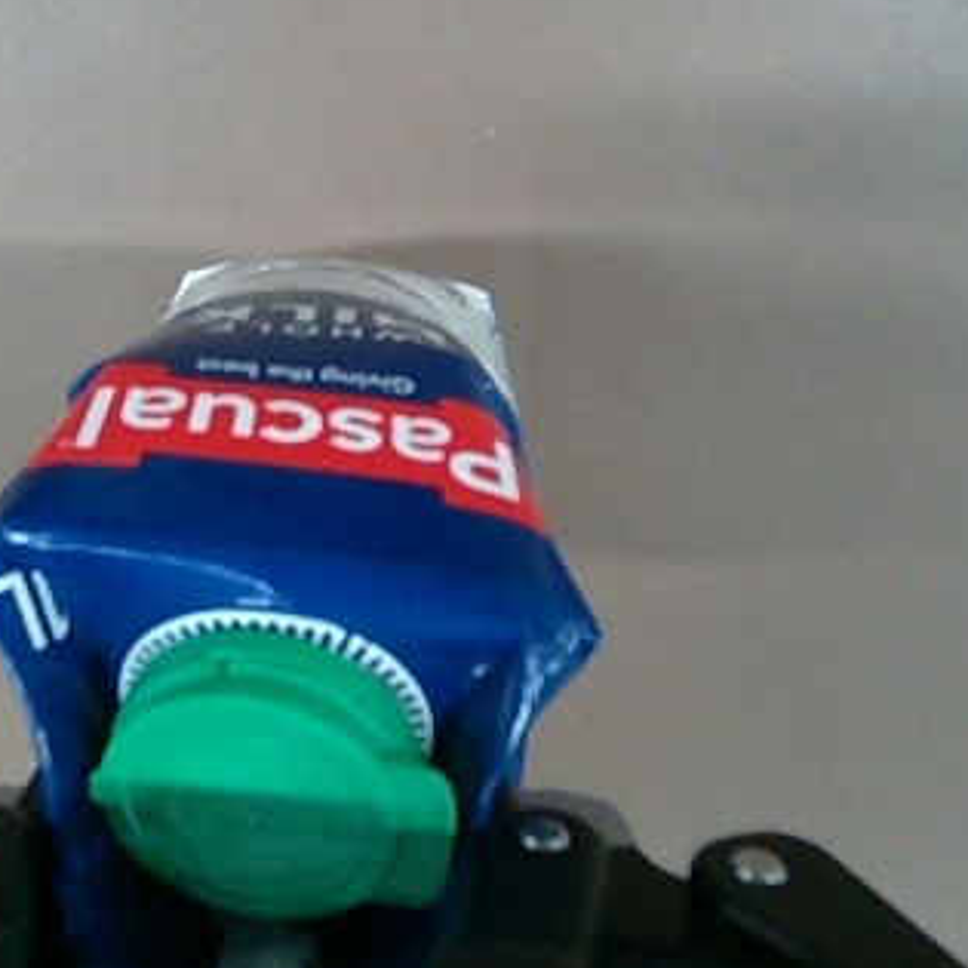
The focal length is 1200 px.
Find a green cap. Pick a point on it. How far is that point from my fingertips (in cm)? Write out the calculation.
Where the fingertips would meet: at (282, 783), depth ≈ 16.4 cm
Green cap: at (262, 779), depth ≈ 10.7 cm
Forward = object depth - fingertip depth = 10.7 - 16.4 = -5.7 cm
Right of the fingertips ≈ 0.2 cm
Down from the fingertips ≈ -2.2 cm
Total distance = √(forward² + right² + down²) = √((-5.7)² + 0.2² + (-2.2)²) = 6.1 cm
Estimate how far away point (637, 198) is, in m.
0.349
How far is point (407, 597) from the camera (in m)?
0.108
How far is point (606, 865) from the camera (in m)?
0.113
